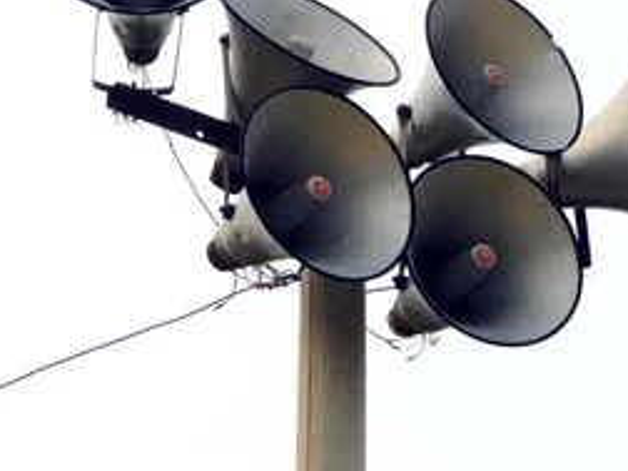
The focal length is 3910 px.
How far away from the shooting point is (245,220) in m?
11.3

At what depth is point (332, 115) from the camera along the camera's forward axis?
36.2 feet

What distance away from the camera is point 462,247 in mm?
11590

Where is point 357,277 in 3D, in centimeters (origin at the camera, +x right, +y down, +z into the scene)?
(12, 11, 1053)

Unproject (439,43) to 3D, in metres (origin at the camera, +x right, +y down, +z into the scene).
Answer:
(0.39, -0.60, 12.12)

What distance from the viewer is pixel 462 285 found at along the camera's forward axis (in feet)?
37.7

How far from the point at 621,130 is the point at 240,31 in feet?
4.91

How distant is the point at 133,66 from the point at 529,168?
1920 millimetres

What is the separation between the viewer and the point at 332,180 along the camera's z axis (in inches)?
433

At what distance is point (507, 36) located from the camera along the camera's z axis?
12629 mm

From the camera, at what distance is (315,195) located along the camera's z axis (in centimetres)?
1090

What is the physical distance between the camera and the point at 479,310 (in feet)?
37.7

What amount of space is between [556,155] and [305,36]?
88 centimetres

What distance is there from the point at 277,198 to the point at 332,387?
55cm

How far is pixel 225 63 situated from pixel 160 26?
789 millimetres

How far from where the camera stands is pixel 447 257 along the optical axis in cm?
1156

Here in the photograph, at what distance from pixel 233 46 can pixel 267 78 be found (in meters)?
0.20

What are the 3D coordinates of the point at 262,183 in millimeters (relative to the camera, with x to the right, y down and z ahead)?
(-141, -145, 10828)
